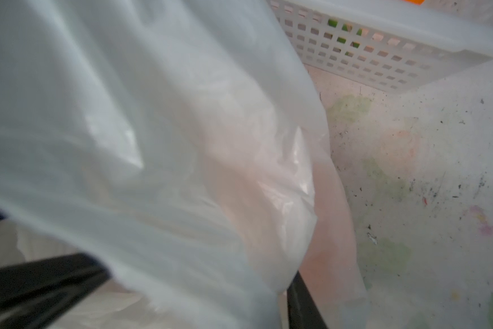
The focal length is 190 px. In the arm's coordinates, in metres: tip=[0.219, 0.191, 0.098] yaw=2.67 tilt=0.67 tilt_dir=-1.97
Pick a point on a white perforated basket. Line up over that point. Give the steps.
White perforated basket: pixel (372, 48)
Spot straight below the gripper: (270, 244)
Offset right in the picture ≈ 0.080 m
Offset up in the picture ≈ 0.142 m
Picture right, in the arm's axes = (cos(yaw), sin(yaw)) = (cos(2.67), sin(2.67)) = (-0.891, 0.454)
Picture up, in the arm's axes = (-sin(yaw), cos(yaw)) = (-0.454, -0.891)
Move = offset right × picture right + offset up × picture up = 0.080 × (-0.891, 0.454) + 0.142 × (-0.454, -0.891) = (-0.136, -0.090) m
New position = tip + move = (0.219, 0.191) + (-0.136, -0.090) = (0.083, 0.101) m
Length of the move = √((-0.136)² + (-0.090)²) = 0.163 m
Lined up to begin with (within 0.02 m)? 0.163 ≥ 0.02, so no
